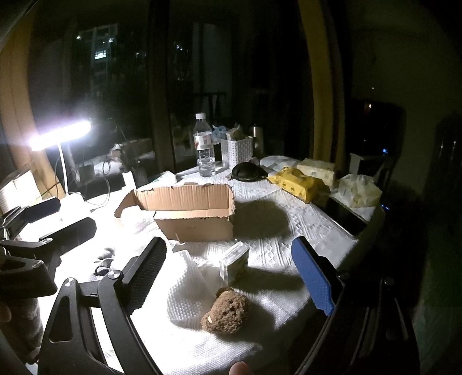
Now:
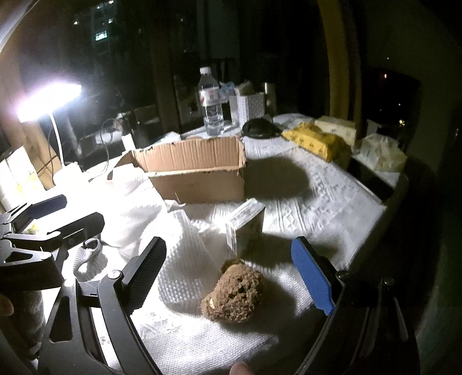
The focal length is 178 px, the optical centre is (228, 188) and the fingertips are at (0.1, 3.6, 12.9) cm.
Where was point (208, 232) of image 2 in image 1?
[205, 266]
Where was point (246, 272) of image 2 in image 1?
[235, 296]
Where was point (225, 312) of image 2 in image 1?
[220, 325]
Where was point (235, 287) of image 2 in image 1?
[227, 307]
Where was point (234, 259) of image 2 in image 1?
[225, 287]
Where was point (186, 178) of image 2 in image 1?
[185, 222]
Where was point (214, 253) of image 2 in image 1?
[209, 282]
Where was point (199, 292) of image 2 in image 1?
[200, 312]
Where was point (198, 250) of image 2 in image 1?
[198, 281]
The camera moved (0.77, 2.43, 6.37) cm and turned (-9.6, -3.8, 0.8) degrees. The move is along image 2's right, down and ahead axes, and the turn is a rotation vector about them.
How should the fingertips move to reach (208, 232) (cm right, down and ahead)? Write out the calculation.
Match in image 1: (205, 266)
Lens distortion: too large to triangulate
Depth: about 22.4 cm
Right of the camera: about -2.6 cm
Down from the camera: about 5.7 cm
Offset = (right, down, depth) - fingertips = (-2.6, 5.7, 22.4) - (0.1, 3.6, 12.9) = (-2.7, 2.1, 9.5) cm
Between the fingers? no
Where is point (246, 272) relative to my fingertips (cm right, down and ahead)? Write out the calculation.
Match in image 1: (235, 296)
Lens distortion: too large to triangulate
Depth: about 16.7 cm
Right of the camera: about 1.9 cm
Down from the camera: about 8.6 cm
Offset = (right, down, depth) - fingertips = (1.9, 8.6, 16.7) - (0.1, 3.6, 12.9) = (1.8, 5.0, 3.8) cm
Between the fingers? no
